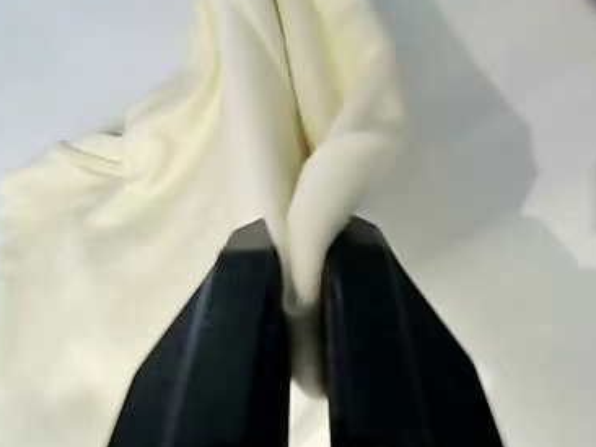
What is the distance between the camera and the point at 49,429? Tell me briefly.
The point at 49,429 sits about 250 mm away.

Along the optical axis, what's the offset from the point at 145,392 to the point at 101,240? Tell me briefly.
About 218 mm further away.

How far from the camera would you say the point at 59,374 is? Tell me briefly.
I'd say 265 mm.

Give me the range from the camera to the point at 482,193. Tell me briefly.
I'd say 171 mm.

What's the distance from my viewpoint to the point at 497,198? Tell me briefly.
Depth: 168 mm.

Depth reading at the point at 269,349? Tell me briefly.
Around 64 mm.

